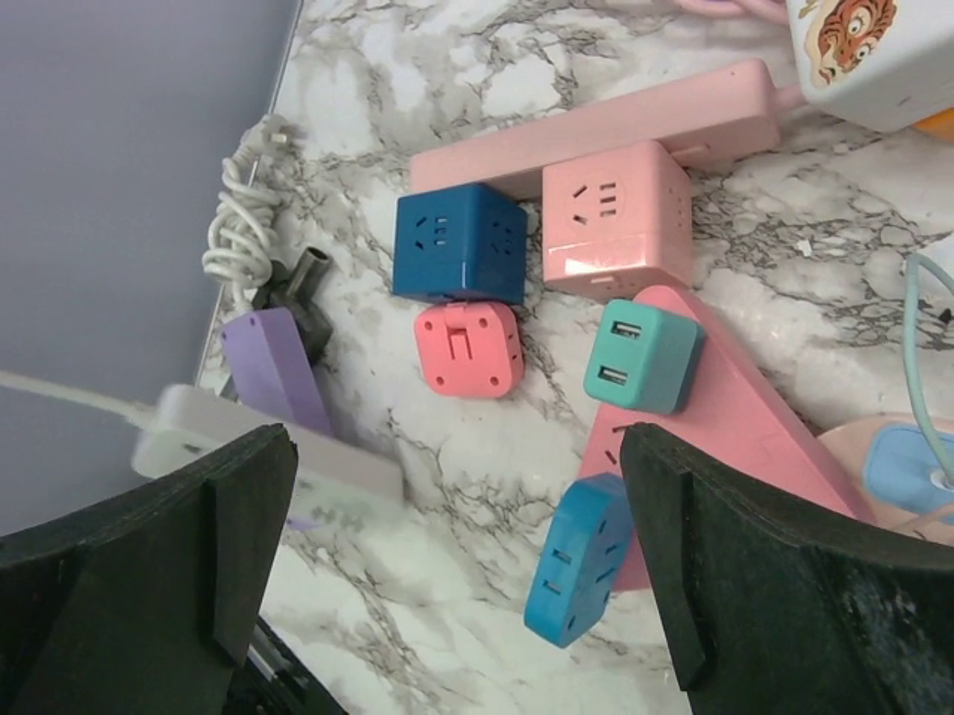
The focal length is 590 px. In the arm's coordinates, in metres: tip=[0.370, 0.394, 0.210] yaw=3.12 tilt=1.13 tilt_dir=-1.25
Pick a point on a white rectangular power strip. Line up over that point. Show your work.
White rectangular power strip: at (349, 487)
Going straight down, the gripper lands at: (683, 439)
Offset right in the picture ≈ -0.188 m
Offset up in the picture ≈ -0.026 m
Picture right, in the arm's axes = (cos(yaw), sin(yaw)) = (cos(3.12), sin(3.12)) = (-1.000, 0.022)
Picture up, in the arm's axes = (-sin(yaw), cos(yaw)) = (-0.022, -1.000)
Move = offset right × picture right + offset up × picture up = -0.188 × (-1.000, 0.022) + (-0.026) × (-0.022, -1.000) = (0.189, 0.022) m
Goal = tip + move = (0.370, 0.394) + (0.189, 0.022) = (0.559, 0.416) m
Distance to move = √(0.189² + 0.022²) = 0.190 m
Lined up already (within 0.02 m)? 0.190 ≥ 0.02, so no
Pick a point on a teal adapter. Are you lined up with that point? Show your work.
Teal adapter: at (647, 349)
Going straight down, the gripper lands at: (683, 439)
Offset right in the picture ≈ 0.020 m (measured in the arm's xy plane; from this camera angle, the point appears left of the landing spot)
Offset up in the picture ≈ 0.032 m
Picture right, in the arm's axes = (cos(yaw), sin(yaw)) = (cos(3.12), sin(3.12)) = (-1.000, 0.022)
Picture up, in the arm's axes = (-sin(yaw), cos(yaw)) = (-0.022, -1.000)
Move = offset right × picture right + offset up × picture up = 0.020 × (-1.000, 0.022) + 0.032 × (-0.022, -1.000) = (-0.021, -0.032) m
Goal = tip + move = (0.370, 0.394) + (-0.021, -0.032) = (0.349, 0.362) m
Distance to move = √((-0.021)² + (-0.032)²) = 0.038 m
Lined up (within 0.02 m)? 0.038 ≥ 0.02, so no
